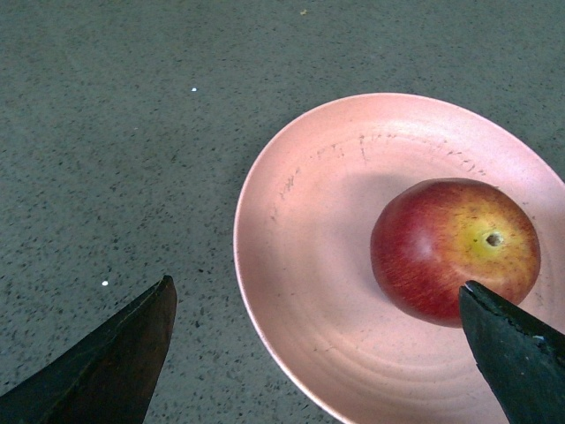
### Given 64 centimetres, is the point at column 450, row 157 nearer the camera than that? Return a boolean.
true

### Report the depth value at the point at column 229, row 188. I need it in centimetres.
24.9 centimetres.

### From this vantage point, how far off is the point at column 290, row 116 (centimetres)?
Somewhere near 28.3 centimetres.

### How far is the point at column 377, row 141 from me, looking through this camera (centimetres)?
About 26.8 centimetres from the camera.

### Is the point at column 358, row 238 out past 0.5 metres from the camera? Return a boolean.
false

